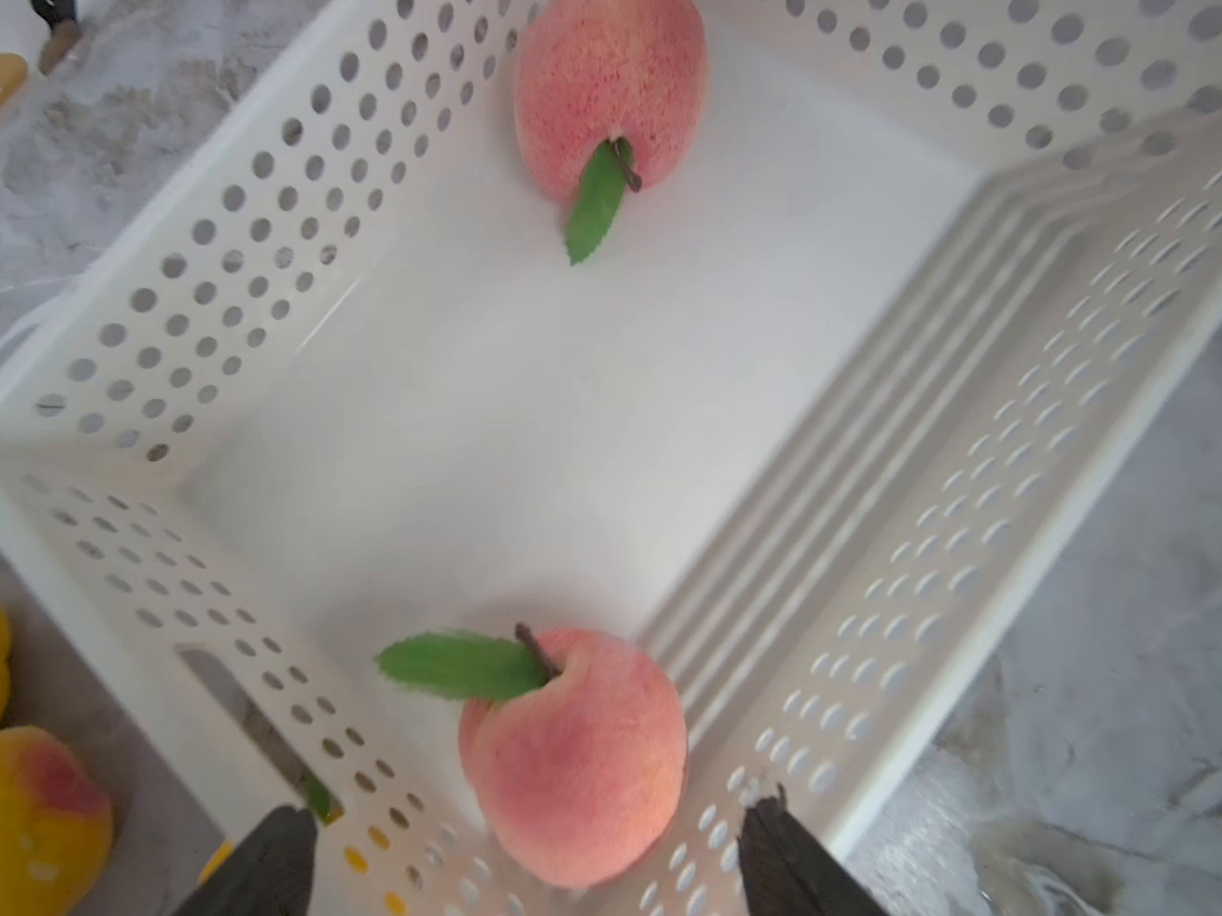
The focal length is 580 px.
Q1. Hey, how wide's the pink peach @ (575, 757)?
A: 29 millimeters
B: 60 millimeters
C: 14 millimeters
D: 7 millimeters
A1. B

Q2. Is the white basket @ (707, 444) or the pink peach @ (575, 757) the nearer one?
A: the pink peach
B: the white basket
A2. A

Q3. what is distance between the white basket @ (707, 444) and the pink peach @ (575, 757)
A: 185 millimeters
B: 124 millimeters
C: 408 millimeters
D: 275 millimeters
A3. B

